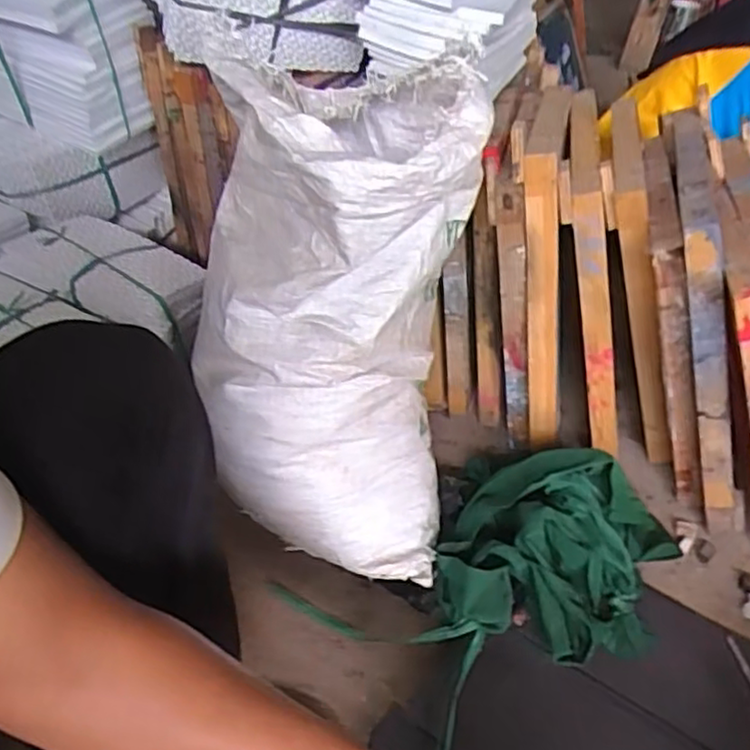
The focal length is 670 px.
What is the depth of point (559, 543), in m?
0.806
